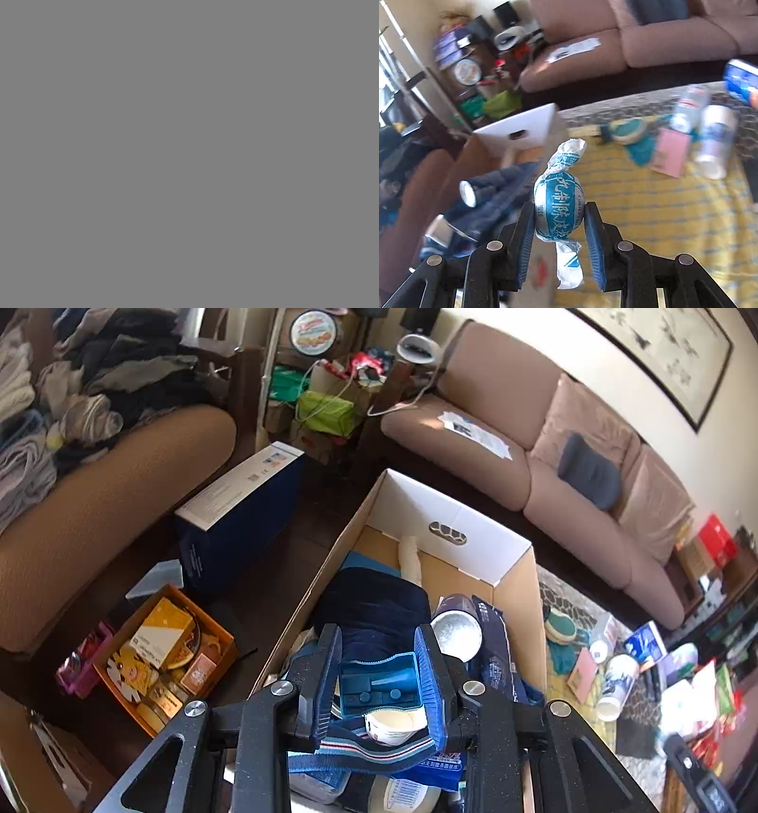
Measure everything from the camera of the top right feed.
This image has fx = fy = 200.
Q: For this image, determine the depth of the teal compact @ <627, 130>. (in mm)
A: 410 millimeters
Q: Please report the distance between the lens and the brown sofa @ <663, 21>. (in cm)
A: 93 centimeters
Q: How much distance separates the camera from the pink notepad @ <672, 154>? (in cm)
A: 35 centimeters
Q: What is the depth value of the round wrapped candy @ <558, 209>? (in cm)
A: 11 centimeters
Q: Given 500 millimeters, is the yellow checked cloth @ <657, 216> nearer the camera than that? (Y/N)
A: Y
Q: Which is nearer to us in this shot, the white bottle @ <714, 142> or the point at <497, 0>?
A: the white bottle @ <714, 142>
